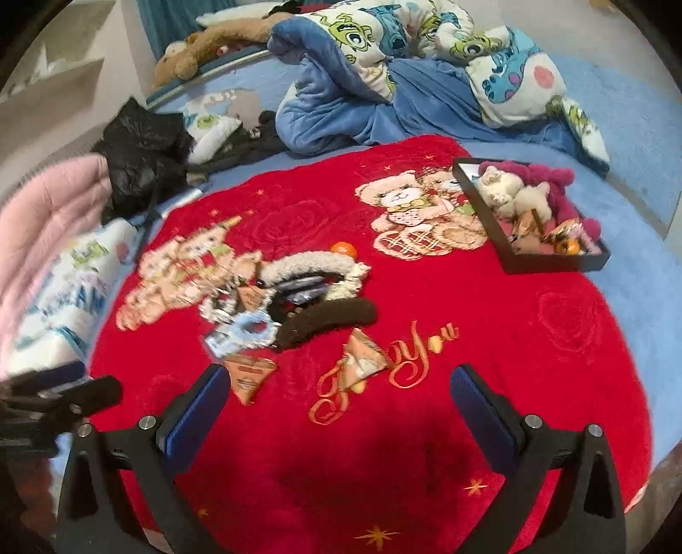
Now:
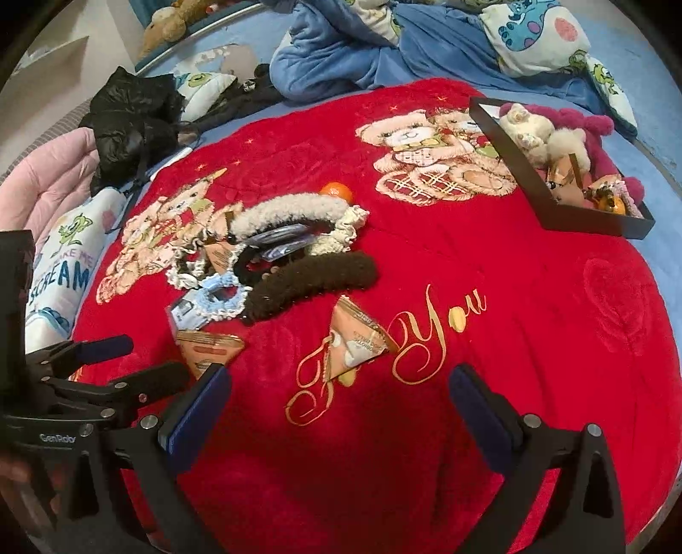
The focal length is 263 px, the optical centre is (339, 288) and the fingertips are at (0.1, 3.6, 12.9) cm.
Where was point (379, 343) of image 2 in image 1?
[381, 361]
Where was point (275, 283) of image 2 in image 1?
[301, 321]
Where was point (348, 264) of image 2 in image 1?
[355, 307]
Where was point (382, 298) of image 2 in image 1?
[381, 330]
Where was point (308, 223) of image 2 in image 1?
[324, 274]
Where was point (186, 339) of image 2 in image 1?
[231, 360]
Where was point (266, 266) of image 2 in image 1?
[290, 307]
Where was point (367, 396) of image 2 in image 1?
[372, 400]
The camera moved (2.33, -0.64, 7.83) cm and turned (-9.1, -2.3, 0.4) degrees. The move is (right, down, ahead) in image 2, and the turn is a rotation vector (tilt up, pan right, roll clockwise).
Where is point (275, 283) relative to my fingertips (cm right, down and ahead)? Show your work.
In image 1: (301, 321)
Lens distortion: small
Without the rotation = (301, 321) rotated by (9.1, 2.3, -0.4) degrees = (312, 279)
Parallax in x = 312 − 275 = 37 px
Pixels from centre = 312 − 339 = -27 px
Depth = (focal length × move right − pixels from centre × move ahead) / parallax = (263 × 2.33 − (-27) × 7.83) / 37 = (612.79 − (-211.41)) / 37 = 824.2 / 37 = 22.3 cm
Right of the camera = (x − centre x) × depth / focal length = (275 − 339) × 22.3 / 263 = -5.4 cm
Down from the camera = (y − centre y) × depth / focal length = (283 − 288) × 22.3 / 263 = -0.4 cm
Offset = (right, down, depth) − fingertips = (-5.4, -0.4, 22.3) − (0.1, 3.6, 12.9) = (-5.5, -4.0, 9.4) cm
Between the fingers? no
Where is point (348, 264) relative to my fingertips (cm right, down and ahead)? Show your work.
In image 1: (355, 307)
Lens distortion: small
Without the rotation = (355, 307) rotated by (9.1, 2.3, -0.4) degrees = (366, 265)
Parallax in x = 366 − 348 = 18 px
Pixels from centre = 366 − 339 = 27 px
Depth = (focal length × move right − pixels from centre × move ahead) / parallax = (263 × 2.33 − 27 × 7.83) / 18 = (612.79 − 211.41) / 18 = 401.38 / 18 = 22.3 cm
Right of the camera = (x − centre x) × depth / focal length = (348 − 339) × 22.3 / 263 = 0.8 cm
Down from the camera = (y − centre y) × depth / focal length = (264 − 288) × 22.3 / 263 = -2.0 cm
Offset = (right, down, depth) − fingertips = (0.8, -2.0, 22.3) − (0.1, 3.6, 12.9) = (0.7, -5.6, 9.4) cm
Between the fingers? no
